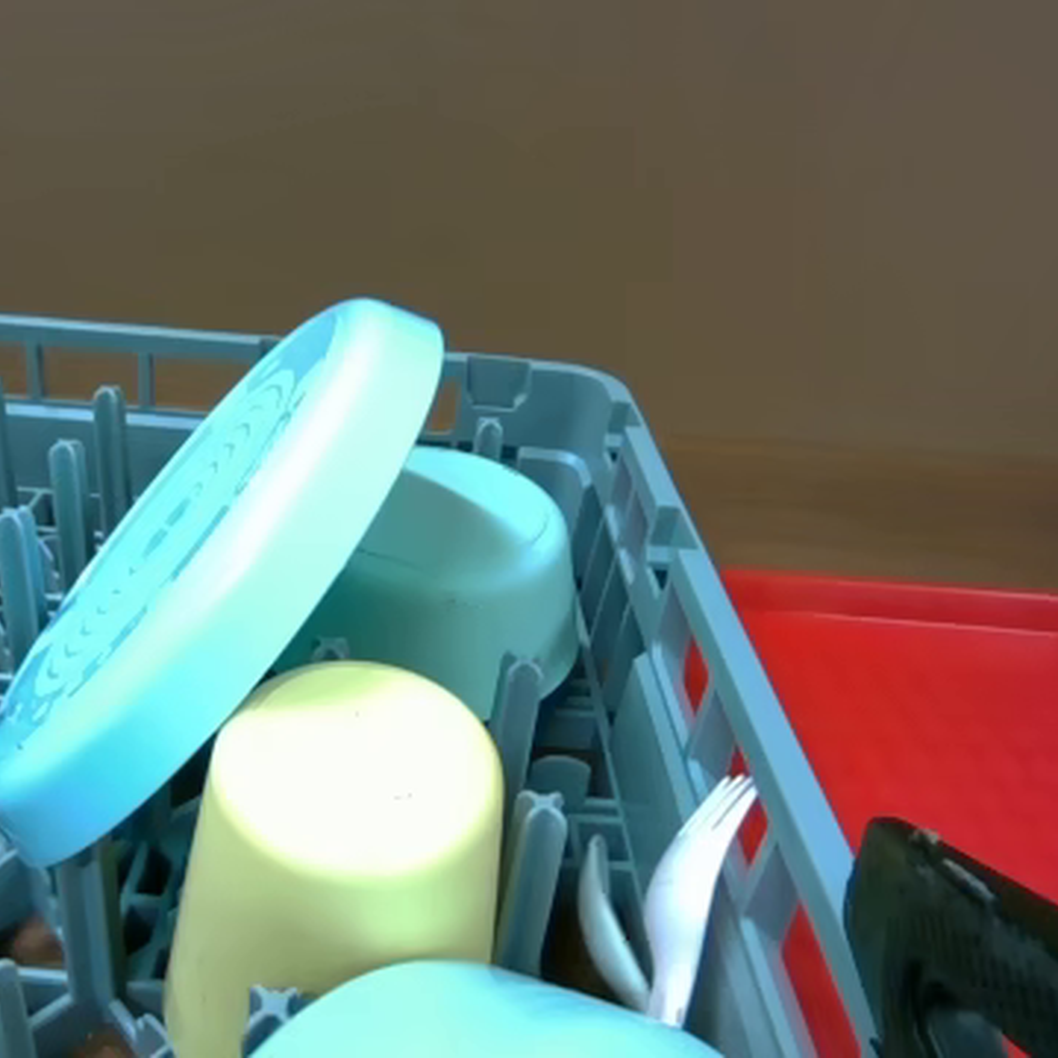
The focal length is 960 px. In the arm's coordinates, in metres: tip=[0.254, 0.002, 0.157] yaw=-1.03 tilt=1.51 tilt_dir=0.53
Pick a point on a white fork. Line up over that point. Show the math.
White fork: at (709, 853)
Going straight down, the gripper lands: below the picture
Offset right in the picture ≈ 0.084 m
Offset up in the picture ≈ 0.092 m
Picture right, in the arm's axes = (cos(yaw), sin(yaw)) = (cos(-1.03), sin(-1.03)) = (0.515, -0.857)
Picture up, in the arm's axes = (-sin(yaw), cos(yaw)) = (0.857, 0.515)
Move = offset right · picture right + offset up · picture up = 0.084 · (0.515, -0.857) + 0.092 · (0.857, 0.515) = (0.122, -0.025) m
Target = tip + move = (0.254, 0.002) + (0.122, -0.025) = (0.376, -0.023) m
Distance to move = √(0.122² + (-0.025)²) = 0.125 m
Lined up before the move (within 0.02 m)? 0.125 ≥ 0.02, so no
